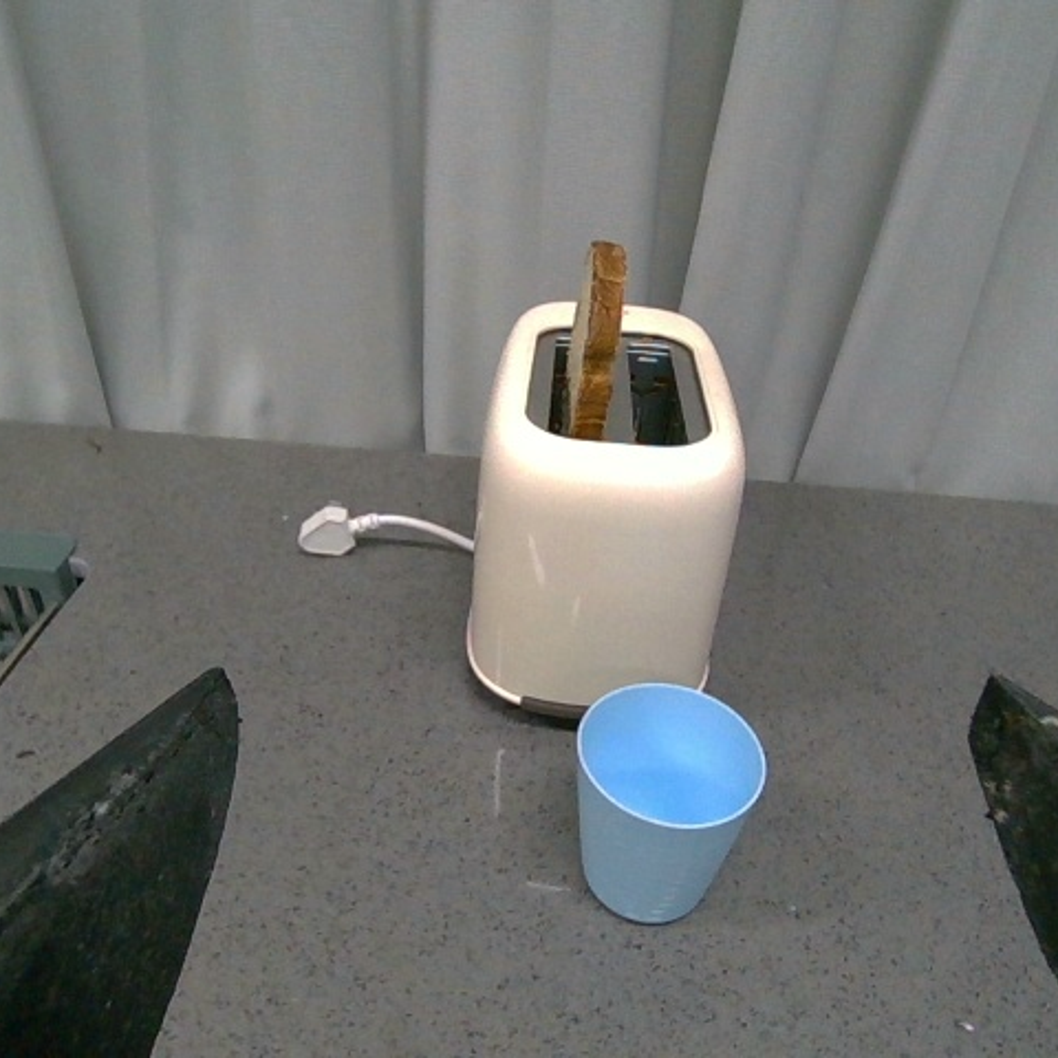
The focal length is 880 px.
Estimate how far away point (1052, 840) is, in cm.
8.5
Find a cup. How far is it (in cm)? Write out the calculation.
Position in the image: (673, 770)
Opposite edges: (672, 686), (672, 920)
Size in the image = 920 − 686 = 234 px
Real size ≈ 10.0 cm
Depth = focal length × real size ÷ size in the image = 880 × 10.0 ÷ 234 = 37.6 cm
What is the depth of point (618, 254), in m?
0.417
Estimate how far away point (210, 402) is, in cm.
73.8
